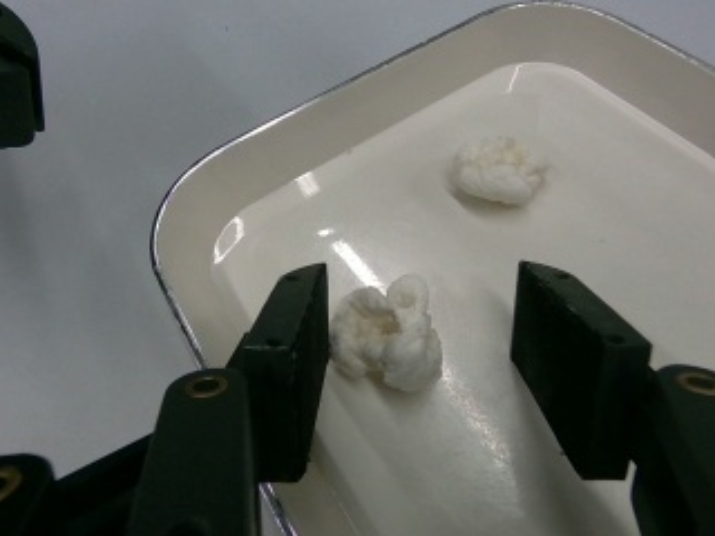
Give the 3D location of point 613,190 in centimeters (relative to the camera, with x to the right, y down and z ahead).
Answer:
(7.0, -2.1, 12.9)

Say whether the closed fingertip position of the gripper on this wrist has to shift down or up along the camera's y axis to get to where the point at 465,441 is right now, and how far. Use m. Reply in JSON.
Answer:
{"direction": "down", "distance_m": 0.030}

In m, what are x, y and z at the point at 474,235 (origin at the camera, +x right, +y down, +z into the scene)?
(0.031, -0.009, 0.127)

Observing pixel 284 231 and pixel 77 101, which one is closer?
pixel 284 231

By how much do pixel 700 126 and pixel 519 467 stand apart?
10.8cm

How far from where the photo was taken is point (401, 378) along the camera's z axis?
0.331ft

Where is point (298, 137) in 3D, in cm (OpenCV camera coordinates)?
(-1.7, -3.8, 14.1)

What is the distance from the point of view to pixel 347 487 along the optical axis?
9.9 cm

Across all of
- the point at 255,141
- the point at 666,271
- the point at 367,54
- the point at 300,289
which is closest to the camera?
the point at 300,289

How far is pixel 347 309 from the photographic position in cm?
11.0

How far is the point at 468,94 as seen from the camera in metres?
0.158

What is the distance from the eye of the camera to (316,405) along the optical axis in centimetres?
8.2

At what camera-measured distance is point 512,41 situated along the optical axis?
0.158 metres

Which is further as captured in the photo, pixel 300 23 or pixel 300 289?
pixel 300 23

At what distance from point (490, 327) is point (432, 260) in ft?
0.076

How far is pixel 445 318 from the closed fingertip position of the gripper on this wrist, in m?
0.010

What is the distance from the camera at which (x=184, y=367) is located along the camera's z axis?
12.1cm

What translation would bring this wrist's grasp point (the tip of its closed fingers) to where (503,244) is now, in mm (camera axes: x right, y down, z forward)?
(24, -13, 13)

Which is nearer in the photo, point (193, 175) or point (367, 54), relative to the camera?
point (193, 175)

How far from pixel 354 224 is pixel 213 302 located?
0.042 meters

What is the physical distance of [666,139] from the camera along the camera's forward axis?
0.136m

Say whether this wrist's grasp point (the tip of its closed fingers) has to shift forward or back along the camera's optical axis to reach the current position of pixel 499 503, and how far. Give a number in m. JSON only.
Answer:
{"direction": "back", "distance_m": 0.018}

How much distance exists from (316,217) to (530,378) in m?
0.074

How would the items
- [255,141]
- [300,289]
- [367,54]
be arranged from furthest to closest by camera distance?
[367,54]
[255,141]
[300,289]

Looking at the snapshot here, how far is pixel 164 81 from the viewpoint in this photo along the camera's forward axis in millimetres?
186

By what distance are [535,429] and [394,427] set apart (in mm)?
30

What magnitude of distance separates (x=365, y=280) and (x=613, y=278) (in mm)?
61
